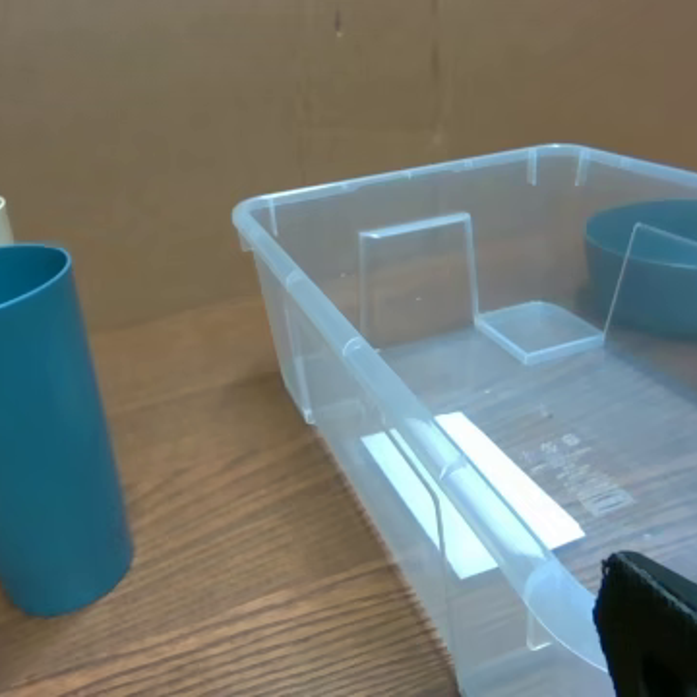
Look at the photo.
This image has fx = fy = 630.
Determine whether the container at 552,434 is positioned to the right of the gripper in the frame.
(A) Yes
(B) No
A
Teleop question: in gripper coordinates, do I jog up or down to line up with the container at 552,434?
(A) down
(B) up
A
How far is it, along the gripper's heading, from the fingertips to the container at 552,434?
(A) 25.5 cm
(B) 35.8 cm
A
